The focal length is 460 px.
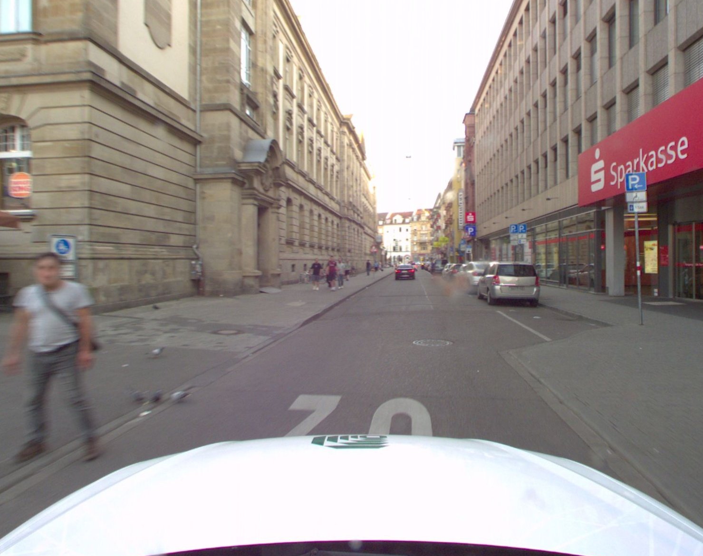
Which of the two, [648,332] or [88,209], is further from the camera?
[88,209]

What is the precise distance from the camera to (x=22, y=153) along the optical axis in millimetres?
13156

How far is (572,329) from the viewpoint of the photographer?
10581 mm

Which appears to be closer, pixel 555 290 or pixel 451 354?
pixel 451 354

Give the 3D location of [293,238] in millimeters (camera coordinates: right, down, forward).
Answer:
(-3923, -2606, 30939)

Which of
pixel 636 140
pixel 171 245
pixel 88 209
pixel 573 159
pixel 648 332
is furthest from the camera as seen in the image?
pixel 573 159

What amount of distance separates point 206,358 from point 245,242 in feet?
41.3

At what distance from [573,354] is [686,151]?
690 cm

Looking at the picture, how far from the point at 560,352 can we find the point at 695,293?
34.8ft

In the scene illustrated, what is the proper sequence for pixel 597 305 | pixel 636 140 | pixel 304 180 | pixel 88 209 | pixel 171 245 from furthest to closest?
pixel 304 180 > pixel 171 245 > pixel 597 305 > pixel 636 140 > pixel 88 209

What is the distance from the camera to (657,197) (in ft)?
50.4

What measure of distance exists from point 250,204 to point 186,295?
15.7 ft

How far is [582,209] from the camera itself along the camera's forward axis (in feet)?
68.2

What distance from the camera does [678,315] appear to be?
11899 mm

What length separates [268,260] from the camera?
22.9 meters

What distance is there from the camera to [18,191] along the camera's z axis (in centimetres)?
1339

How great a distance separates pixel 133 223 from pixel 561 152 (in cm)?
2024

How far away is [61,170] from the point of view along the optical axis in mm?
12458

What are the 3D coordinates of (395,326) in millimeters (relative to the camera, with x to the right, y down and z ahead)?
(1066, 1167, 11500)

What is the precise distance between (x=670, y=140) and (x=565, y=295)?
29.1 ft

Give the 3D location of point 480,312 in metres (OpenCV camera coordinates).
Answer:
(3.88, 1.01, 14.01)

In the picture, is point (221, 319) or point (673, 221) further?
point (673, 221)

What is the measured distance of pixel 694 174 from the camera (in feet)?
36.7
